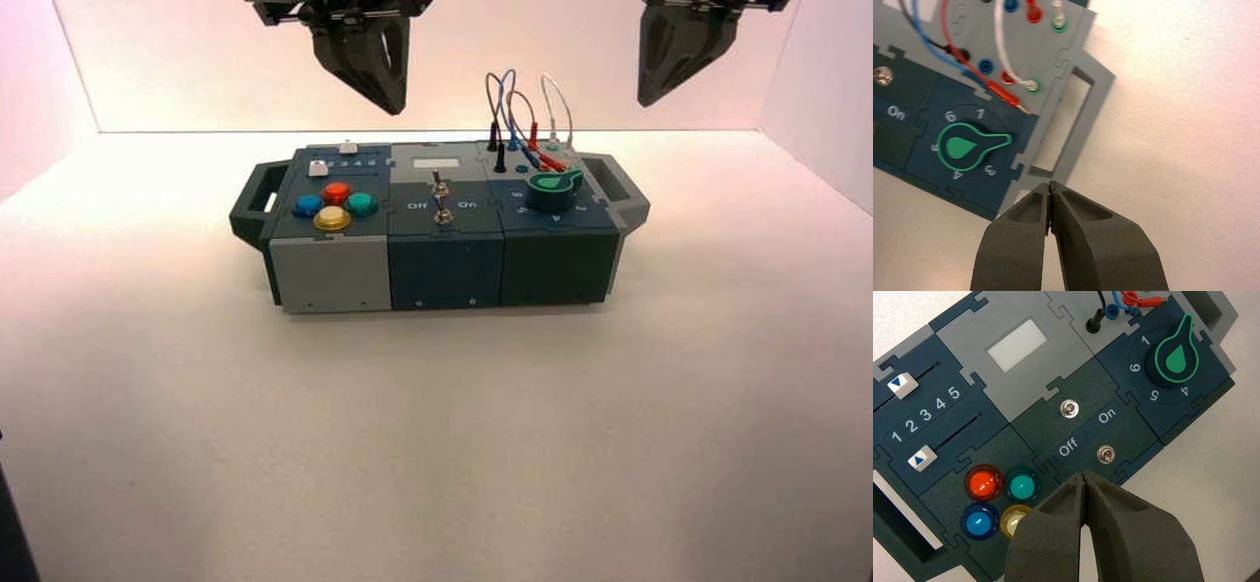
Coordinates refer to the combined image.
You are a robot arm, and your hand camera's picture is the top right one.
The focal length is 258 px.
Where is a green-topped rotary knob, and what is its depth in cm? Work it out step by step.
Location: (961, 148)
Opposite edges: (966, 170), (977, 128)
Size in the image = sqrt((977 - 966)**2 + (170 - 128)**2) = 43 px
Real size ~ 3.6 cm
Depth = focal length * real size / size in the image = 258 * 3.6 / 43 = 21.6 cm
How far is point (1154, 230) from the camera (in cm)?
31.1
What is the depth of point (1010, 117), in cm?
22.7
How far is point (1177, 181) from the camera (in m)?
0.302
